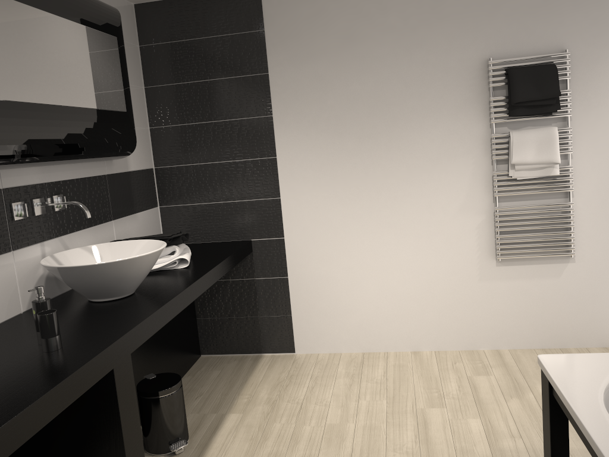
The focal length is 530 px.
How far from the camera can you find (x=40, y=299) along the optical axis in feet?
6.22

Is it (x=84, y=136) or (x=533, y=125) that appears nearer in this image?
(x=84, y=136)

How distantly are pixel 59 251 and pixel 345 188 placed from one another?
179cm

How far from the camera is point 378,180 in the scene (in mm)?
3505

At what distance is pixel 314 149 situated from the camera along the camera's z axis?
3543mm

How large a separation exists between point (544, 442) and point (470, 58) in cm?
230

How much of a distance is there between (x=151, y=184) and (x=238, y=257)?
869 mm

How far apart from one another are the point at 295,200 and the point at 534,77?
1679 millimetres

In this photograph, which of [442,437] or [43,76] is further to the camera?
[442,437]

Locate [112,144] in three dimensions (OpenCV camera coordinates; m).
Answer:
(-1.02, -0.36, 2.80)

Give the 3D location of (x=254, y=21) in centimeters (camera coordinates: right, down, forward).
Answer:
(-33, -126, 349)

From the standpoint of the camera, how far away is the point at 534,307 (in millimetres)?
3459

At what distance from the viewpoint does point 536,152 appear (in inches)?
127

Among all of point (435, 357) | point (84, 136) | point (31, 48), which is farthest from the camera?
point (435, 357)

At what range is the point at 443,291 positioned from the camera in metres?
3.54

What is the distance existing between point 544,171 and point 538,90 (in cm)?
50

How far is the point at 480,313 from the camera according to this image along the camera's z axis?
11.5 ft

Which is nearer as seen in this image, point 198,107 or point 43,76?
point 43,76

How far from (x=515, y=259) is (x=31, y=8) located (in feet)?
9.92

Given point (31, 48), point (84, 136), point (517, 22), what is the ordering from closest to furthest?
1. point (31, 48)
2. point (84, 136)
3. point (517, 22)

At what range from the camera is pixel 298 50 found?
11.4 ft

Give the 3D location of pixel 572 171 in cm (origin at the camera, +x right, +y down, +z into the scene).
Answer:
(166, -25, 327)

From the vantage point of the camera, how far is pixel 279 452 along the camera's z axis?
2.58m
